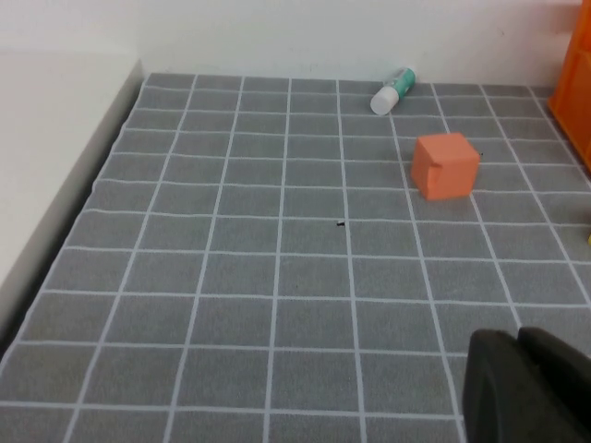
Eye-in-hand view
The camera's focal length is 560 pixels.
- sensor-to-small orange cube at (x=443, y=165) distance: 411 mm
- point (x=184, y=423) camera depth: 286 mm
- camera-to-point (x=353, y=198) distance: 431 mm
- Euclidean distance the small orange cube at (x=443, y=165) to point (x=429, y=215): 38 mm
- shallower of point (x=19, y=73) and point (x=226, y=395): point (x=226, y=395)
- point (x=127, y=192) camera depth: 432 mm
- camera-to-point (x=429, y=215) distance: 417 mm
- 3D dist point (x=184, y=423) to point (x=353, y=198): 216 mm
